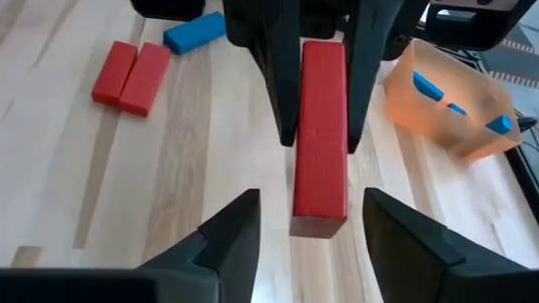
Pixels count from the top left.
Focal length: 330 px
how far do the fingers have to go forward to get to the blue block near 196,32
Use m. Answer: 0.34 meters
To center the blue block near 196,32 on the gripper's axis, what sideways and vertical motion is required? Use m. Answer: left: 0.11 meters, up: 0.05 meters
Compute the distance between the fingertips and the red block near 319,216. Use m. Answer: 0.02 meters
